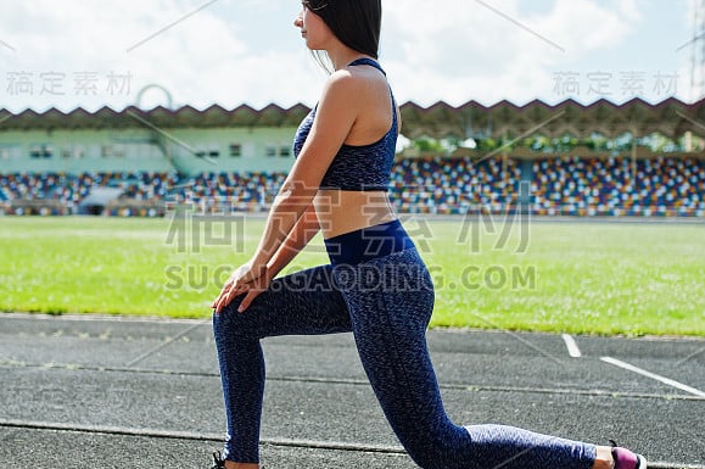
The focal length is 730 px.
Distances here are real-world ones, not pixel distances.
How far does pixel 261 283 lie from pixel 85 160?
5497cm

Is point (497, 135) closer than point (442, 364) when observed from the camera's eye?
No

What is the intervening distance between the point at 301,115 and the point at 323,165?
45.6 meters

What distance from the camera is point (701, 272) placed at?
13.5 m

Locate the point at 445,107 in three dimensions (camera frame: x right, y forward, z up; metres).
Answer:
(5.75, 45.34, 7.87)

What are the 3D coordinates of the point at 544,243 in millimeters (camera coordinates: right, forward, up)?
(6222, 23605, -276)

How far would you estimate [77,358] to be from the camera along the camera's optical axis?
572 centimetres

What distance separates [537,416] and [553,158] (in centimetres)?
4899

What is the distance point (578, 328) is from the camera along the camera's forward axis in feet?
24.4

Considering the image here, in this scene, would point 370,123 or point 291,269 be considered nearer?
point 370,123

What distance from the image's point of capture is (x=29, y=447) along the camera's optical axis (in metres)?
3.51

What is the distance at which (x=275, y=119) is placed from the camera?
49862 millimetres

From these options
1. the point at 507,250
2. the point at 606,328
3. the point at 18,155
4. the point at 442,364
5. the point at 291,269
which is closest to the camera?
the point at 442,364

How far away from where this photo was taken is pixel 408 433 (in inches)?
96.9

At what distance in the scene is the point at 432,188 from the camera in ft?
162

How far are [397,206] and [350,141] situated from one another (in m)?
43.1

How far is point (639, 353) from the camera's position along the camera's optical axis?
627 cm

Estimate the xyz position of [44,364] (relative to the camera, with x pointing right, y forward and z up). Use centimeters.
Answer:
(-232, 546, -98)

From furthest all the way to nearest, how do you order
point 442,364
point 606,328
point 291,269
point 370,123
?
point 291,269 > point 606,328 > point 442,364 > point 370,123

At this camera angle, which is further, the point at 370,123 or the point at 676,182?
the point at 676,182

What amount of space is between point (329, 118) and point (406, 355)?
31.7 inches

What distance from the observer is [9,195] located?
52005mm

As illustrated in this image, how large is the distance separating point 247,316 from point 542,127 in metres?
49.5
